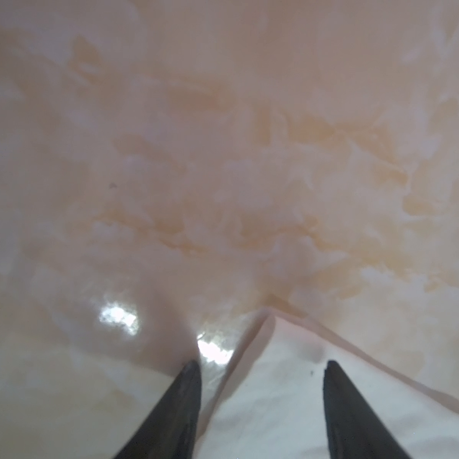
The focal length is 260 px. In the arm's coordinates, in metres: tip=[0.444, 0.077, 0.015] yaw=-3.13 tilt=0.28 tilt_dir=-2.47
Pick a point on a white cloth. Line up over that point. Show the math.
White cloth: pixel (268, 421)
Going straight down, the gripper lands at: (254, 361)
Error right in the picture: about 0.006 m
Error up in the picture: about -0.032 m
Picture right, in the arm's axes = (cos(yaw), sin(yaw)) = (cos(-3.13), sin(-3.13)) = (-1.000, -0.012)
Picture up, in the arm's axes = (-sin(yaw), cos(yaw)) = (0.012, -1.000)
Move = error right * picture right + error up * picture up = 0.006 * (-1.000, -0.012) + (-0.032) * (0.012, -1.000) = (-0.006, 0.032) m
Target = tip + move = (0.444, 0.077) + (-0.006, 0.032) = (0.438, 0.109) m
Distance to move = sqrt((-0.006)^2 + 0.032^2) = 0.033 m
Lined up already (within 0.02 m)? 0.033 >= 0.02, so no
